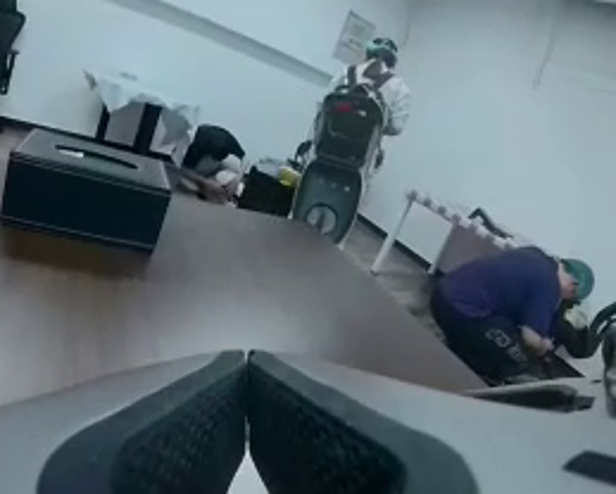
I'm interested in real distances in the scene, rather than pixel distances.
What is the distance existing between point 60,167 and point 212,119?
327.0 centimetres

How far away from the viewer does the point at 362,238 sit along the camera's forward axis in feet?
12.228

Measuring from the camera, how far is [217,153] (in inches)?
109.83

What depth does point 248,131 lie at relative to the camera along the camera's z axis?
3597 mm

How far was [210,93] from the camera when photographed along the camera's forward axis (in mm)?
3163

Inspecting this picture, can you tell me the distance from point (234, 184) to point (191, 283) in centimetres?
248.8

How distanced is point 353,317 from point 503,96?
3454 mm

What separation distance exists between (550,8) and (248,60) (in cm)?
297.9

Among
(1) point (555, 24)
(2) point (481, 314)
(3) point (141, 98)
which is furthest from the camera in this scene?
(1) point (555, 24)

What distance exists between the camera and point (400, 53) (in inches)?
153.34

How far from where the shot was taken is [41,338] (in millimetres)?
258

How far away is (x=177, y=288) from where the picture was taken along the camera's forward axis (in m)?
0.415

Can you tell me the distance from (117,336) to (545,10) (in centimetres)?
405.7

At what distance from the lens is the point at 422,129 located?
3743 millimetres

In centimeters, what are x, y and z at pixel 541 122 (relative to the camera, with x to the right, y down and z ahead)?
(209.4, -100.0, 285.5)

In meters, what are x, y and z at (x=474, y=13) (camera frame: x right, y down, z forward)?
(1.859, -2.349, 3.188)

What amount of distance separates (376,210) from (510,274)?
2.494 metres

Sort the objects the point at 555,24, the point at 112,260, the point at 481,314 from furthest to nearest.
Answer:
the point at 555,24, the point at 481,314, the point at 112,260

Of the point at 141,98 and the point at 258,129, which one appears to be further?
the point at 258,129

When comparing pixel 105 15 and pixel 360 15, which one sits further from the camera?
pixel 360 15

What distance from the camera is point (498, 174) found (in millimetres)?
3174

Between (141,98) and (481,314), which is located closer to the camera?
(481,314)

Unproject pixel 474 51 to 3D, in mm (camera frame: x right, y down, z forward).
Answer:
(1780, -1911, 3242)
